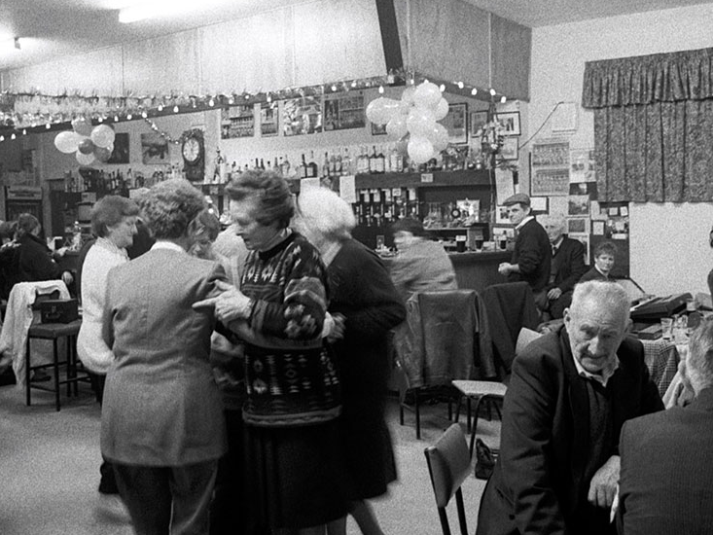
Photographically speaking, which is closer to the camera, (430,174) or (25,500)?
(25,500)

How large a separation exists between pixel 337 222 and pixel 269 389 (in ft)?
2.67

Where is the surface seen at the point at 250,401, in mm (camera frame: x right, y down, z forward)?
(-376, 479, 3065)

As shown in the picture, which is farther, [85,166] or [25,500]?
[85,166]

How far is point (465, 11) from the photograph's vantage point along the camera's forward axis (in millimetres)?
7894

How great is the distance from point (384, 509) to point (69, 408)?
11.9ft

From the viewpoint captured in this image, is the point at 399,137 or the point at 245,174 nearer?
the point at 245,174

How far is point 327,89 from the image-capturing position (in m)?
7.99

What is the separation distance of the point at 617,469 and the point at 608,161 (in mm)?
6728

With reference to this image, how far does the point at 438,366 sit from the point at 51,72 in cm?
762

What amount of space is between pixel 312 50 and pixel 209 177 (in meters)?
3.94

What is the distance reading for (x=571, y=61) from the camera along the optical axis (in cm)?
867

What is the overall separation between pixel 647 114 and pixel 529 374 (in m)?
6.65

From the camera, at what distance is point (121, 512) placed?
459cm

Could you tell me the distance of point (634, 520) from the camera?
5.80ft

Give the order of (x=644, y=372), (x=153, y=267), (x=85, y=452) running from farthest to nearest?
1. (x=85, y=452)
2. (x=153, y=267)
3. (x=644, y=372)

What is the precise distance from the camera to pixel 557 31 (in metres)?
8.75

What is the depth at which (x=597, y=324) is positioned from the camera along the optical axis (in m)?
2.20

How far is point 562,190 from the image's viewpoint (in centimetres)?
879

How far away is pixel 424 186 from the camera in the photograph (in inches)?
375

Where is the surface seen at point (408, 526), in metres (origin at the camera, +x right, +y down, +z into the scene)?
(0.26, 1.29, 4.17)

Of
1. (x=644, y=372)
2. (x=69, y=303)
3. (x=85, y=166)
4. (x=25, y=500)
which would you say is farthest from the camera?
(x=85, y=166)

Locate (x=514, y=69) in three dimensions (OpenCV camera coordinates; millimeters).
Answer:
(1661, -2090, 8698)
